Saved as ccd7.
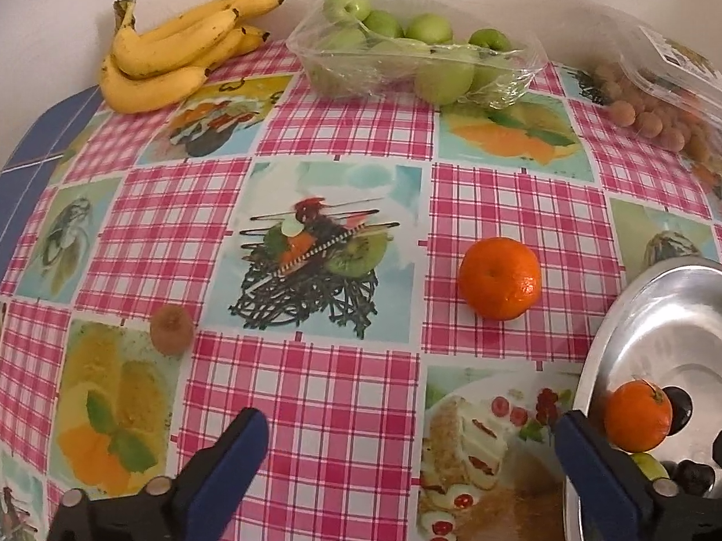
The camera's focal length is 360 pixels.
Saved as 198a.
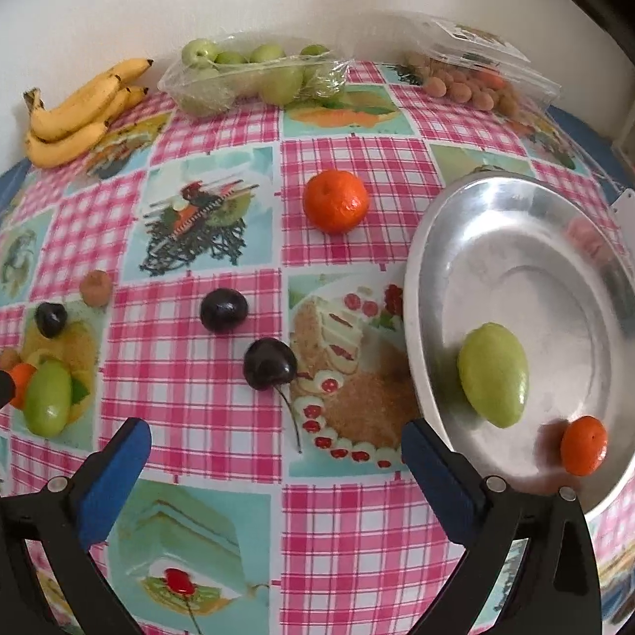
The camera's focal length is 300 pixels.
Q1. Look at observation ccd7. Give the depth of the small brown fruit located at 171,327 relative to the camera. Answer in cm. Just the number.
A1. 15.0

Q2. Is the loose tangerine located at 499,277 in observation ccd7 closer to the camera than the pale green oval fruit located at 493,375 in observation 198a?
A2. No

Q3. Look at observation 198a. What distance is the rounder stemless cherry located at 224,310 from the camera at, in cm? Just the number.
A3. 15.7

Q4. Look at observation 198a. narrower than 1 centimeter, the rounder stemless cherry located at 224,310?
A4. No

